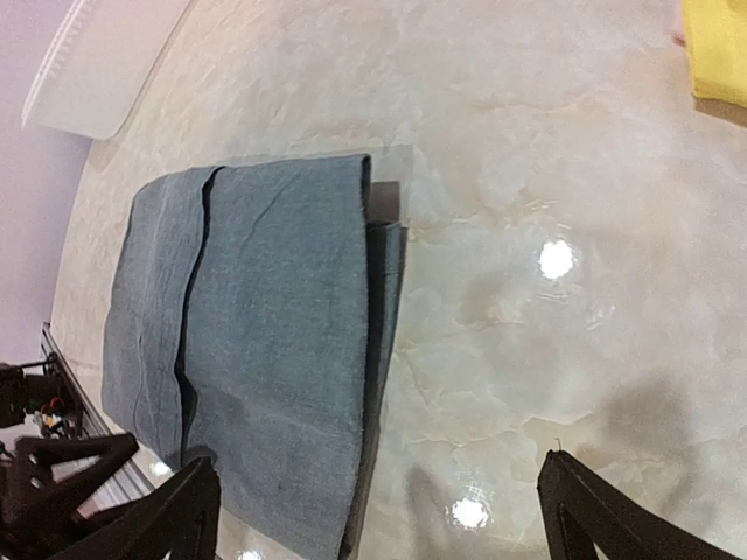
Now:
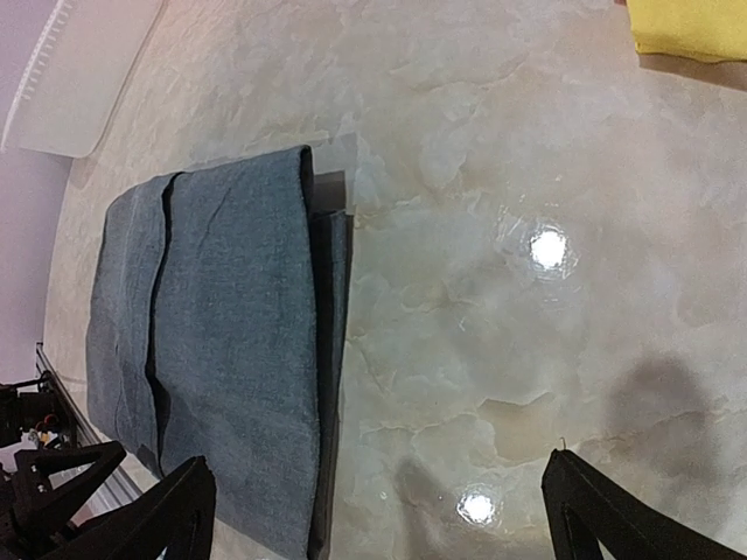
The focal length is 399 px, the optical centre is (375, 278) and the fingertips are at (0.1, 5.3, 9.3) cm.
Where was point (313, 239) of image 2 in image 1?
[370, 250]
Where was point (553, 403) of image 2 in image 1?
[595, 424]
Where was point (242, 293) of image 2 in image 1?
[288, 298]
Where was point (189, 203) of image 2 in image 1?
[233, 200]
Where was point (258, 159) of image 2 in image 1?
[314, 162]
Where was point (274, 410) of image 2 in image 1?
[317, 417]
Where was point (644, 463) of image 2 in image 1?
[672, 484]
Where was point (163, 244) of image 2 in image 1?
[201, 239]
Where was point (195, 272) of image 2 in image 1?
[236, 272]
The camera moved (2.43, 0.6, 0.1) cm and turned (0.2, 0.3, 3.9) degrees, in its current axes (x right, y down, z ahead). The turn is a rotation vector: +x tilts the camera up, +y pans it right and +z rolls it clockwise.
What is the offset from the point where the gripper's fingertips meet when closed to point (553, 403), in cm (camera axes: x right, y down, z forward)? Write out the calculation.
Match in image 1: (595, 424)
Lens distortion: too large to triangulate
Depth ≈ 13.9 cm
Right of the camera ≈ 6.9 cm
Down from the camera ≈ 4.8 cm
Offset = (right, down, depth) - fingertips = (6.9, 4.8, 13.9) - (0.1, 5.3, 9.3) = (6.8, -0.5, 4.6) cm
If I closed now, would that point be between the fingertips? no
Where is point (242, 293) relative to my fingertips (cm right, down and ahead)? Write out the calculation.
Match in image 1: (288, 298)
Lens distortion: too large to triangulate
Depth ≈ 19.7 cm
Right of the camera ≈ -6.8 cm
Down from the camera ≈ 0.8 cm
Offset = (right, down, depth) - fingertips = (-6.8, 0.8, 19.7) - (0.1, 5.3, 9.3) = (-6.9, -4.5, 10.4) cm
If I closed now, would that point be between the fingertips? no
